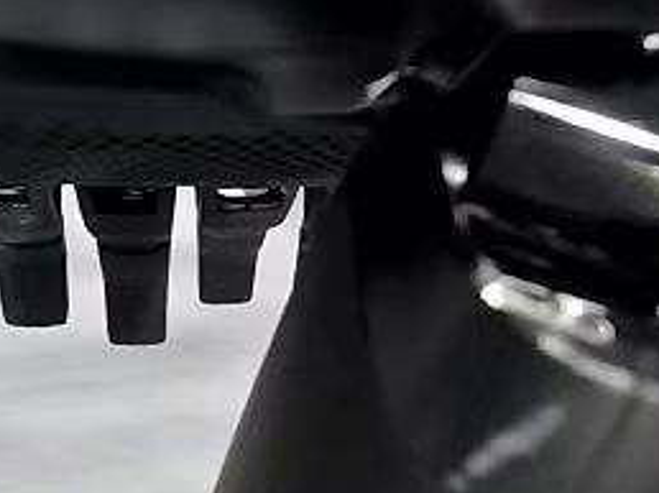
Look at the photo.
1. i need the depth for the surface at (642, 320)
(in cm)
It's 7.3 cm away.
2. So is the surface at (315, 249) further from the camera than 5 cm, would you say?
yes
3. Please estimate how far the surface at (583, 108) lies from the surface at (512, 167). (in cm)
0.7 cm
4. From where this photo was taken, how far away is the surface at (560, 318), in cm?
Depth: 7.0 cm.
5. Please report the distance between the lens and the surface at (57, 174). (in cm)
8.4 cm.
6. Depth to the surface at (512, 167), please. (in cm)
About 7.0 cm from the camera.
